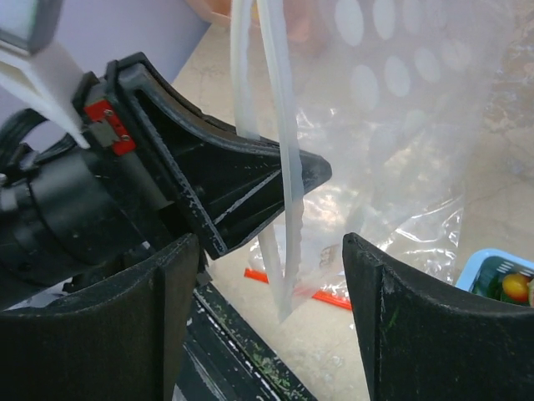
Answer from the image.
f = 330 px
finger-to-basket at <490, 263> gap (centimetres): 25
